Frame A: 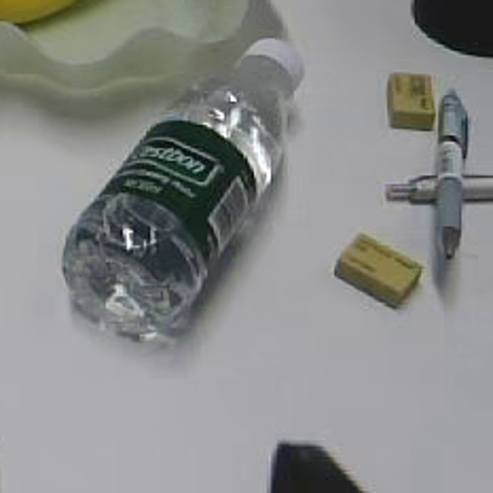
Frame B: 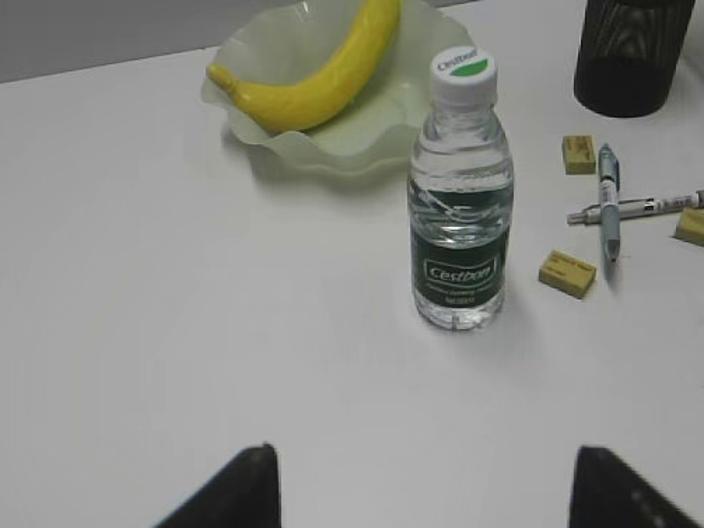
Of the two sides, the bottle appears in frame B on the right.
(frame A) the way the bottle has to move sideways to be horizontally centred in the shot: right.
